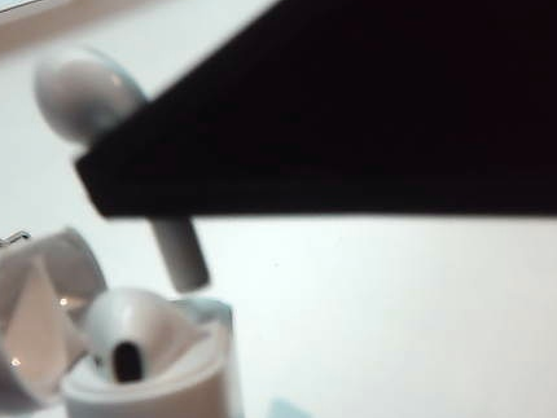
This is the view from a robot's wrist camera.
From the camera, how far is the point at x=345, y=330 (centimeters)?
about 31.6 cm
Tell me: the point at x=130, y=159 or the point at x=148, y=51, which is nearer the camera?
the point at x=130, y=159
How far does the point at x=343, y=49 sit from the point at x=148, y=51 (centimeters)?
about 57.3 cm
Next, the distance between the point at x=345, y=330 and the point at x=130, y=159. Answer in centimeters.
about 25.1 cm
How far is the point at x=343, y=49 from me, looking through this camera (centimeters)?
about 7.1 cm
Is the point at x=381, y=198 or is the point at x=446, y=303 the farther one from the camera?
the point at x=446, y=303
